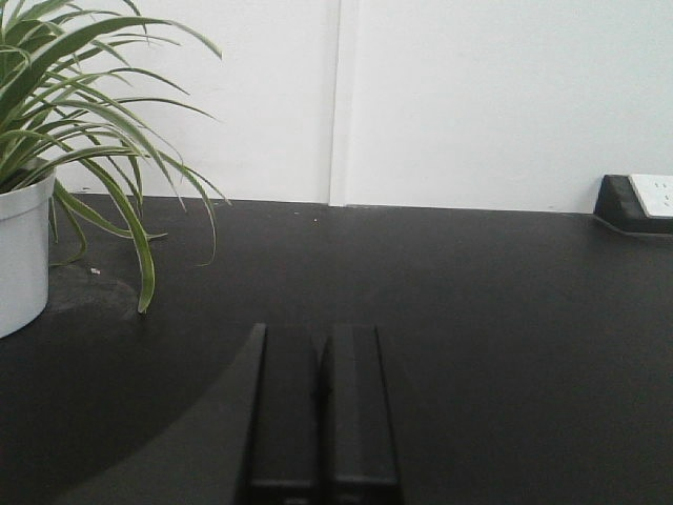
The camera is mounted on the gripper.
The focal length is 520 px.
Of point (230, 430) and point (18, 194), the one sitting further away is point (18, 194).
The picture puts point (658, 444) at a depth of 36 cm.
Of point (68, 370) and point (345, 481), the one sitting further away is point (68, 370).
